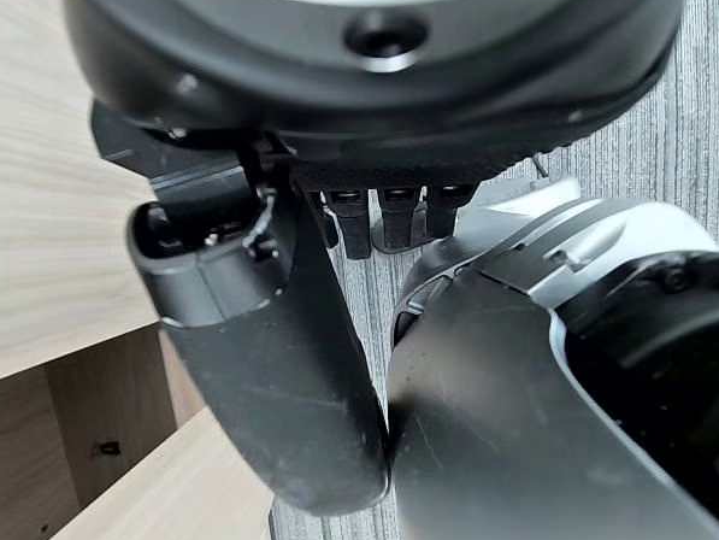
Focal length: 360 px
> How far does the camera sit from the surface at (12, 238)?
24.5 centimetres.
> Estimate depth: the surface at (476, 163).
6.8 centimetres.
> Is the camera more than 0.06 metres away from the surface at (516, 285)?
Yep.
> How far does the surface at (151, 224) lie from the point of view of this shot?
6.3 centimetres.
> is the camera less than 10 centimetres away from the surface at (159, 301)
Yep.
